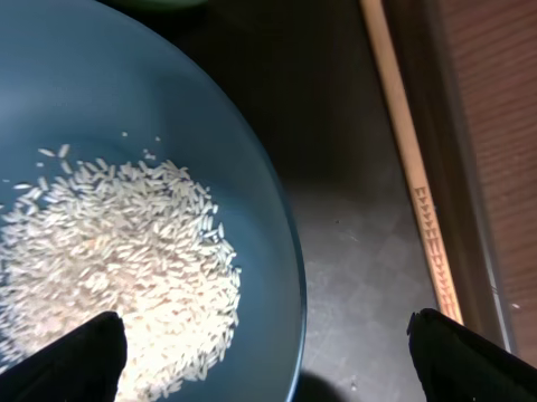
<question>Which side should the gripper move toward to decrease its distance from the thin wooden stick seen at <404, 132>?</question>
<answer>right</answer>
<question>Which horizontal direction in the frame leads the small light-blue bowl seen at <36, 74> to the thin wooden stick seen at <404, 132>?</question>
<answer>right</answer>
<question>With this view, which vertical direction should the gripper go to avoid bumping into the thin wooden stick seen at <404, 132>?</question>
<answer>down</answer>
<question>Is advancing the gripper 200mm enough to take its fingertips past the small light-blue bowl seen at <36, 74>? Answer yes or no.</question>
<answer>yes</answer>
